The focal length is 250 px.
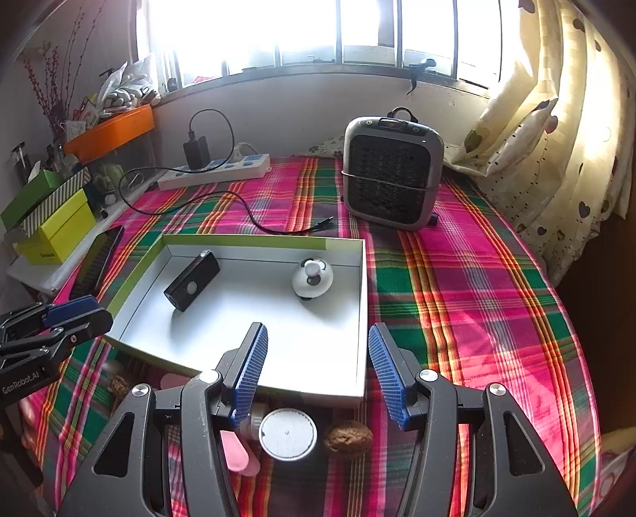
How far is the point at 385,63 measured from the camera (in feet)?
1.302

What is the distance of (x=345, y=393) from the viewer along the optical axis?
0.126 metres

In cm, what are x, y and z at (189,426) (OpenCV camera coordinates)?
(-3.6, 4.5, 5.1)

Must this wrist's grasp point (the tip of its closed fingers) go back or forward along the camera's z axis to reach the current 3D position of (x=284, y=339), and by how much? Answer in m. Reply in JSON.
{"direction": "forward", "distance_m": 0.065}

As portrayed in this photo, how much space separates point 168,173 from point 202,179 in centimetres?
11.8

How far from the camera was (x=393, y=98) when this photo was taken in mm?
437

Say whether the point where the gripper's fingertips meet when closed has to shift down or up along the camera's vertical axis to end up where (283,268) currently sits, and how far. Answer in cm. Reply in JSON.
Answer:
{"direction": "up", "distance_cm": 3.5}

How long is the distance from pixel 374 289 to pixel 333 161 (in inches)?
13.74

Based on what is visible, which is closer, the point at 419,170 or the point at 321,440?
the point at 321,440

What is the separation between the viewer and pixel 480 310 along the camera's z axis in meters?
0.202

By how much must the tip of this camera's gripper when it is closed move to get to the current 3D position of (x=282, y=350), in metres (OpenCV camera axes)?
(-0.028, 0.030, 0.058)

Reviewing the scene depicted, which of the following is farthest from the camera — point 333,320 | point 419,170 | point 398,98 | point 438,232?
point 398,98

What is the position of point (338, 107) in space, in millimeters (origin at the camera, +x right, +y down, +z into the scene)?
(50, -361, 467)

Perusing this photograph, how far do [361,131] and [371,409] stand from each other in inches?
10.42

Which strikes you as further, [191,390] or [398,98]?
[398,98]

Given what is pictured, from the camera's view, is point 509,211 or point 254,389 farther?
point 509,211

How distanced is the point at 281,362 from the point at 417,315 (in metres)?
0.125

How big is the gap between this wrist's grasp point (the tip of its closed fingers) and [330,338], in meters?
0.068

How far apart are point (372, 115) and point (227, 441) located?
0.602 meters

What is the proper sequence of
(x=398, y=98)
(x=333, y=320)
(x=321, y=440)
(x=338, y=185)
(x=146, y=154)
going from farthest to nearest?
(x=146, y=154)
(x=398, y=98)
(x=338, y=185)
(x=333, y=320)
(x=321, y=440)

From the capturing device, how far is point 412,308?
211 mm

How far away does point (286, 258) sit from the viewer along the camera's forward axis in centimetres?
25.3

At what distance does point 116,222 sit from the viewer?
37.1cm

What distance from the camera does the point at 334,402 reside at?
13.8cm

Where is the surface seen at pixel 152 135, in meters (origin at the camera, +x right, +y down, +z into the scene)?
(-0.466, -0.375, 0.508)

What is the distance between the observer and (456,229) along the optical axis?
0.983ft

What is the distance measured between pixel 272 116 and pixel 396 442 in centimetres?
61.8
